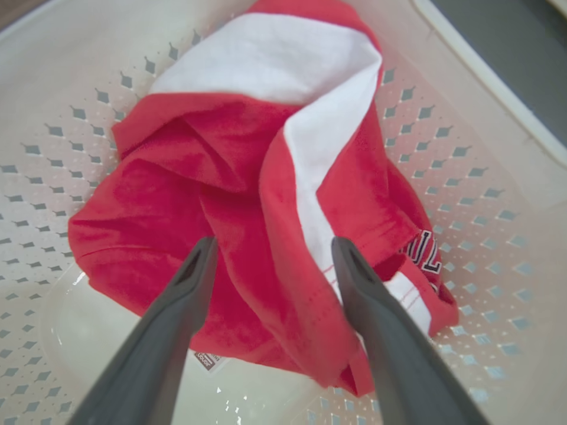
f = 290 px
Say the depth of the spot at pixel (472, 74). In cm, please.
about 12.4 centimetres

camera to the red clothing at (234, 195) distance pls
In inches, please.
about 6.6 inches

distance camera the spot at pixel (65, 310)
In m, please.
about 0.218 metres

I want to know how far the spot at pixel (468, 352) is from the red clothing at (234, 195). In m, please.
about 0.148 metres

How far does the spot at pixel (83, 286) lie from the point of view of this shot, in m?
about 0.231 metres

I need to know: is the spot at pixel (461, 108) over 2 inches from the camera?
yes

